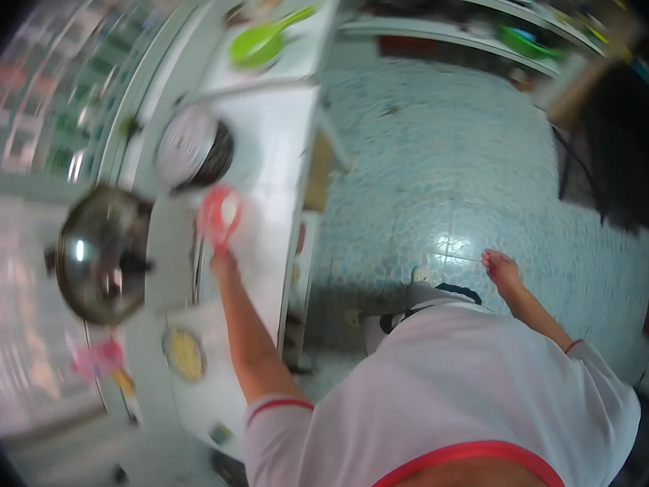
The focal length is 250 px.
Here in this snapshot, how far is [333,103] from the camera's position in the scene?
1309 millimetres

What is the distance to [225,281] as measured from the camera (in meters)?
0.486

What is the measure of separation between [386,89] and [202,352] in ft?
5.160

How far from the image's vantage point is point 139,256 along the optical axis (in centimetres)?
47.5

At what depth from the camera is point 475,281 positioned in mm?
1125

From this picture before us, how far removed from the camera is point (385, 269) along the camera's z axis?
129.2 cm

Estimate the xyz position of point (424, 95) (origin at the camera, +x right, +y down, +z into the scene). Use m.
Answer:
(0.575, -0.869, 1.200)

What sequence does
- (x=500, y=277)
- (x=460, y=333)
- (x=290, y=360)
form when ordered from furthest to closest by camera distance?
(x=290, y=360)
(x=500, y=277)
(x=460, y=333)

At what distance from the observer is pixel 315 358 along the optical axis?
1.352 meters

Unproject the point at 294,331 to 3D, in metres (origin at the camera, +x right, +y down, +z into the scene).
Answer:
(-0.119, 0.340, 0.929)

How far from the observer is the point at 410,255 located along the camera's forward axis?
125.3 cm

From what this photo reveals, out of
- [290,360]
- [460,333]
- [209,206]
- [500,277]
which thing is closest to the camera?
[460,333]

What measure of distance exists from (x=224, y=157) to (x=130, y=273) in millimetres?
389

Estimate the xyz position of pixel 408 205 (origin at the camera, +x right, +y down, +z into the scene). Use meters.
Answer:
(0.439, -0.204, 1.266)

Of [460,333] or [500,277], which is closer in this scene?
[460,333]

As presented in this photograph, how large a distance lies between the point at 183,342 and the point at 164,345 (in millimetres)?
101

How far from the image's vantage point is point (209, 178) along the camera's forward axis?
0.595m

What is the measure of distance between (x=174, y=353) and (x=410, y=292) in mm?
1095

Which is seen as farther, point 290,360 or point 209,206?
point 290,360

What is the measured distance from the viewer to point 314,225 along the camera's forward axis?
961 millimetres

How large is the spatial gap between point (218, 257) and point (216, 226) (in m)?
0.150

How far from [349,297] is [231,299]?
3.112ft
